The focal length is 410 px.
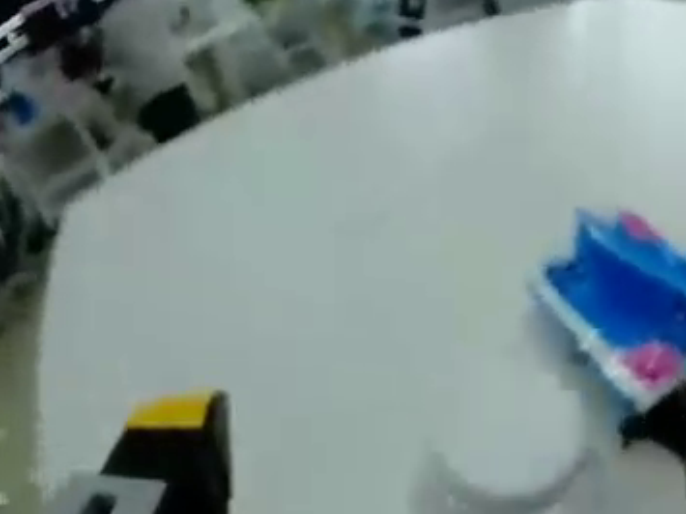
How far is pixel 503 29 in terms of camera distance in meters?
0.978

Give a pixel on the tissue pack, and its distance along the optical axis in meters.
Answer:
[634,317], 0.197 meters

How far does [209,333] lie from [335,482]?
0.194 metres

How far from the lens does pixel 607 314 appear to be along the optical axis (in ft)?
0.696

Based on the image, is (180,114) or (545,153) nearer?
(545,153)

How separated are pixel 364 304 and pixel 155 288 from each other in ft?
0.876

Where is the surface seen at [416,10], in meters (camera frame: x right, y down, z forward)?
(0.377, -1.517, 2.194)

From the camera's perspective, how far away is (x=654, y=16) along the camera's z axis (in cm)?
93.2

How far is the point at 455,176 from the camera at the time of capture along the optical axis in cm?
45.8

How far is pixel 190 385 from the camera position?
33.4cm

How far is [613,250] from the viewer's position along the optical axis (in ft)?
0.707

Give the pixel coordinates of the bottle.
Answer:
[485, 489]

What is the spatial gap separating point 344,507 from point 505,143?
1.482ft

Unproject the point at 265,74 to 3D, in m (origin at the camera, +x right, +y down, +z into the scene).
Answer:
(-0.631, -1.307, 2.807)

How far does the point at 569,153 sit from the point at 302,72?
253.8 centimetres

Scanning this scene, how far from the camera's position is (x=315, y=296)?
373 millimetres

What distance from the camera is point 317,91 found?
0.843 metres

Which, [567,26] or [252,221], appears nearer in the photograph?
[252,221]

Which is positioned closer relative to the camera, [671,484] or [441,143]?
[671,484]
